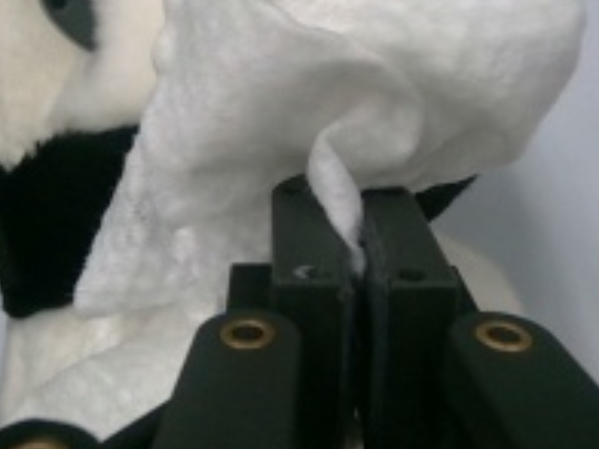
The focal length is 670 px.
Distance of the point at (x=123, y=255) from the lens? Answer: It's roughly 0.109 meters from the lens.
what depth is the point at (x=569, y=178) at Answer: It's 0.255 meters away.
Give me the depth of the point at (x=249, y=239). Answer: 0.112 meters from the camera.
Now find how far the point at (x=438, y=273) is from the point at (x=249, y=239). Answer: Estimated: 0.041 meters.
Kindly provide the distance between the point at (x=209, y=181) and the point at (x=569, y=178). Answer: It's about 0.196 meters.
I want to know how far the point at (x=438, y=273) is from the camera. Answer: Estimated at 0.078 meters.
